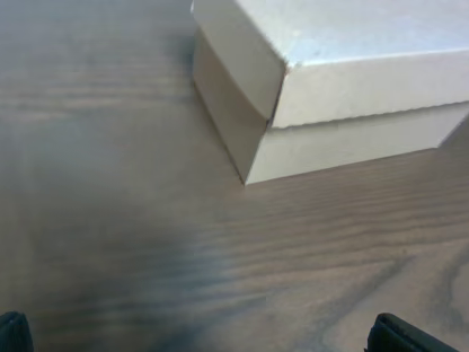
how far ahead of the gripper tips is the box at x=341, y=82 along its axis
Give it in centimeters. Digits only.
14.4
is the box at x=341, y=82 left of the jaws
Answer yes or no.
No
